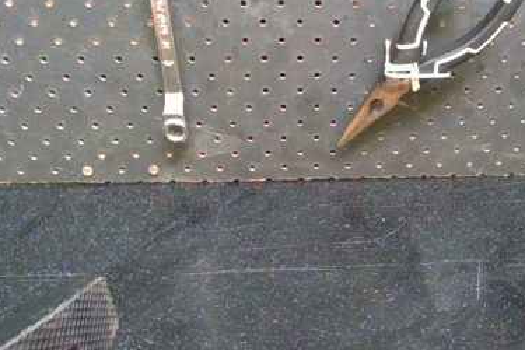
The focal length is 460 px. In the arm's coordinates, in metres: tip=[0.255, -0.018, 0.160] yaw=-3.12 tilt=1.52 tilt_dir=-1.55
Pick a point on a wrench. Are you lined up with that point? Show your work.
Wrench: pixel (160, 14)
Spot straight below the gripper: below the picture
Error right in the picture ≈ -0.120 m
Error up in the picture ≈ 0.225 m
Picture right, in the arm's axes = (cos(yaw), sin(yaw)) = (cos(-3.12), sin(-3.12)) = (-1.000, -0.022)
Picture up, in the arm's axes = (-sin(yaw), cos(yaw)) = (0.022, -1.000)
Move = error right × picture right + error up × picture up = -0.120 × (-1.000, -0.022) + 0.225 × (0.022, -1.000) = (0.125, -0.222) m
Goal = tip + move = (0.255, -0.018) + (0.125, -0.222) = (0.380, -0.240) m
Length of the move = √(0.125² + (-0.222)²) = 0.255 m
Lined up (within 0.02 m)? 0.255 ≥ 0.02, so no
